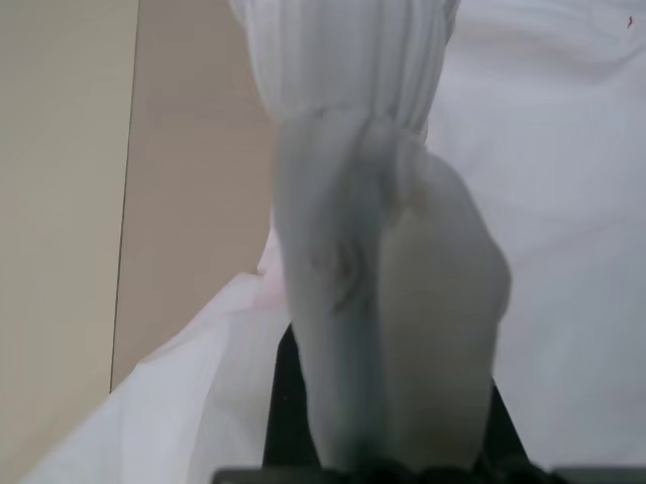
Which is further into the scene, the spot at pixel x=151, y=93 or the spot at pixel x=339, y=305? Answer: spot at pixel x=151, y=93
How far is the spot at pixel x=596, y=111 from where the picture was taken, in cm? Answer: 22.0
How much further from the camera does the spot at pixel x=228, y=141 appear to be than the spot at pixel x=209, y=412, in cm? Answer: 9.7
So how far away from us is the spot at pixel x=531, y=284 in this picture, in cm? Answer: 20.2
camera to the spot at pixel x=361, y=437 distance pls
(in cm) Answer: 6.4
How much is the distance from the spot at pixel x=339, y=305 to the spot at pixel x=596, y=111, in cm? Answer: 22.6
